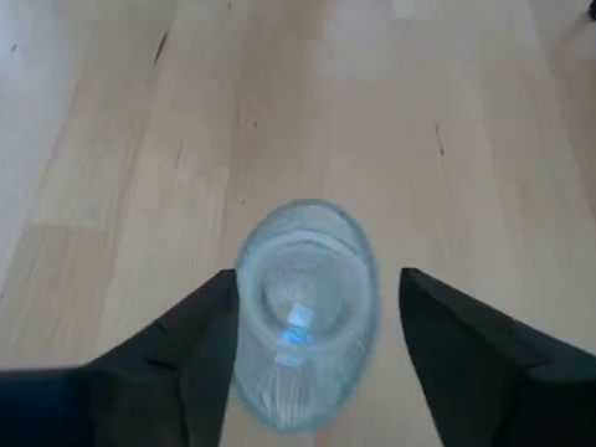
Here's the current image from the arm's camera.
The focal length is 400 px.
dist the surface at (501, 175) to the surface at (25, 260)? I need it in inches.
approximately 9.4 inches

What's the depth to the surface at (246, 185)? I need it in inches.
approximately 8.1 inches

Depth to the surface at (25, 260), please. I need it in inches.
approximately 7.1 inches

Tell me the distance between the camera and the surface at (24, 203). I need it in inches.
approximately 7.5 inches

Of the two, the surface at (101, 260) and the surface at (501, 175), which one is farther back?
the surface at (501, 175)

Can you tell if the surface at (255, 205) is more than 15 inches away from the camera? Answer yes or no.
no

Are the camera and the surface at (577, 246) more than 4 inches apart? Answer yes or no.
yes

